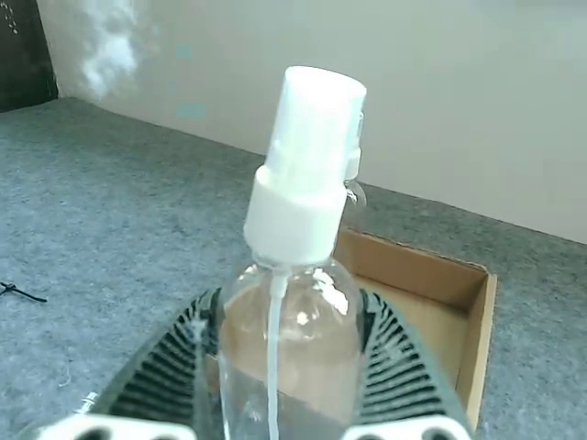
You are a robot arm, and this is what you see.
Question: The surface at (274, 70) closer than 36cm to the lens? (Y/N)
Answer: N.

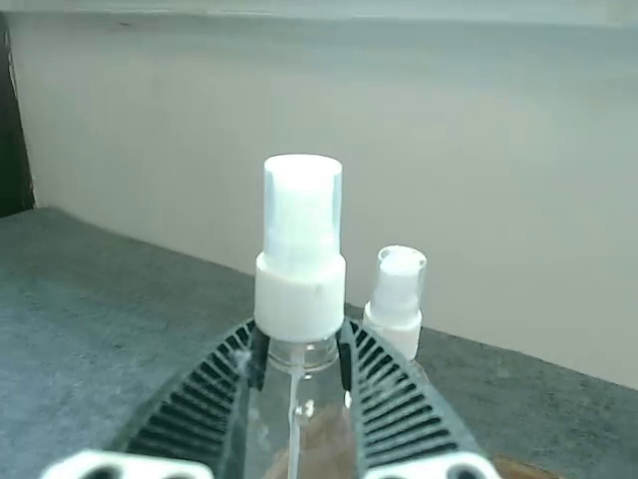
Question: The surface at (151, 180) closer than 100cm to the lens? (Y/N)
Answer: Y.

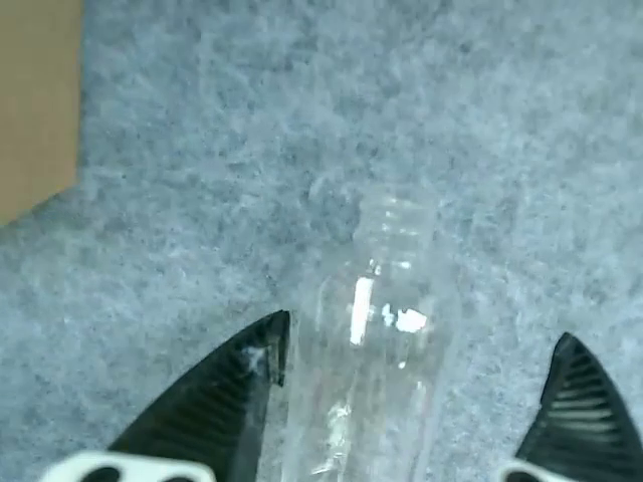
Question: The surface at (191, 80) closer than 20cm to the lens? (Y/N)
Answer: Y.

